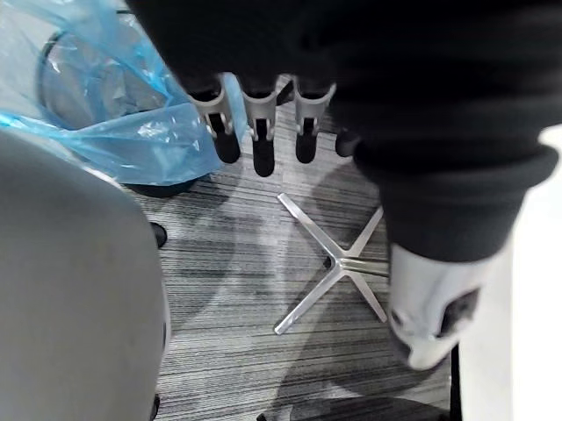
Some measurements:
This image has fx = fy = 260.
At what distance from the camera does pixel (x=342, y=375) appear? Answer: Roughly 67.4 cm.
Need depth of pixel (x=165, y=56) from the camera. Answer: About 6.4 cm from the camera.
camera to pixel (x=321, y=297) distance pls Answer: 66.8 cm, roughly.
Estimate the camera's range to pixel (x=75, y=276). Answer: It's about 10.6 cm away.
